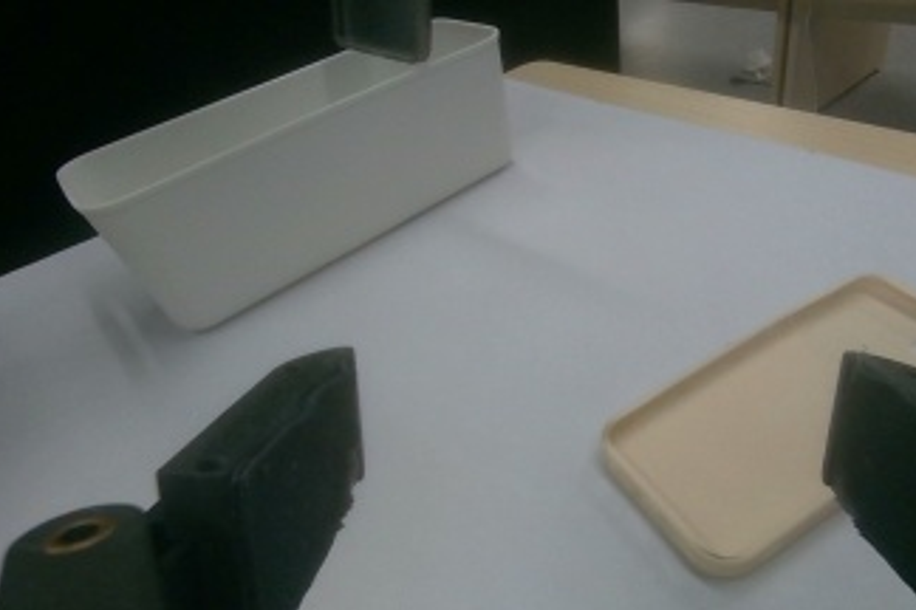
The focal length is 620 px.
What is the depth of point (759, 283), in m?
0.325
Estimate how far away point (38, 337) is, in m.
0.403
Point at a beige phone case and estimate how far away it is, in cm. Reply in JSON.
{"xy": [812, 425], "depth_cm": 25.2}
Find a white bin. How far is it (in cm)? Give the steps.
Location: (289, 170)
Edge pixels: (118, 250), (498, 39)
Size in pixels = sqrt((498 - 118)^2 + (250 - 39)^2) = 435 px
Actual size: about 26.5 cm
Depth = focal length * actual size / size in pixels = 620 * 26.5 / 435 = 37.8 cm
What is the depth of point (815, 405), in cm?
25.9
